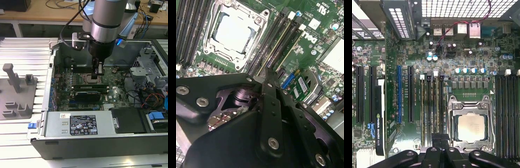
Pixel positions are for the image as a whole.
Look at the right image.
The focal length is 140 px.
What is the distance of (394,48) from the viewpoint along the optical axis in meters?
0.20

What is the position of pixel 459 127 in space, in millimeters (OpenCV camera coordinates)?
(37, 70, 229)

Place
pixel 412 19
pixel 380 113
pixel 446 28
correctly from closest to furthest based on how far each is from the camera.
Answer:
pixel 380 113 → pixel 412 19 → pixel 446 28

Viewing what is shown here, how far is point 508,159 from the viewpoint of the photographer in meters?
0.23

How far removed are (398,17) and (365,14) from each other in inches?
1.30

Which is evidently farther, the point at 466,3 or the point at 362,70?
the point at 362,70

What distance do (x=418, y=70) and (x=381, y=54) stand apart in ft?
0.22

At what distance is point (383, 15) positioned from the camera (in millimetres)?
150

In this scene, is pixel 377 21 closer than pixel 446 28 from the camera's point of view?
Yes

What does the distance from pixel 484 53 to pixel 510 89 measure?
0.07 m

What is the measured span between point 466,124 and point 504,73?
9.9cm

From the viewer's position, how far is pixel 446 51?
0.777 feet

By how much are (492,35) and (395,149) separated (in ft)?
0.81

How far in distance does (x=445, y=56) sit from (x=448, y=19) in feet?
0.18

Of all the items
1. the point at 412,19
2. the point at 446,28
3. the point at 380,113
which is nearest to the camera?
the point at 380,113

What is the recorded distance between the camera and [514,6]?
17.9 cm

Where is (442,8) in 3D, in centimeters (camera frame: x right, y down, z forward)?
(0.8, -9.4, 17.8)

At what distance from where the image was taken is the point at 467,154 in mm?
111

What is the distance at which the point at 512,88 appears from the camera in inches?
9.57

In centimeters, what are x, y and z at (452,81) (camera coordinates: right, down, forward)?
(2.7, -0.4, 23.7)

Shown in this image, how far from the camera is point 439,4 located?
171 mm

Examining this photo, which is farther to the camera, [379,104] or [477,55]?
[477,55]

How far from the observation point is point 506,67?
0.804ft
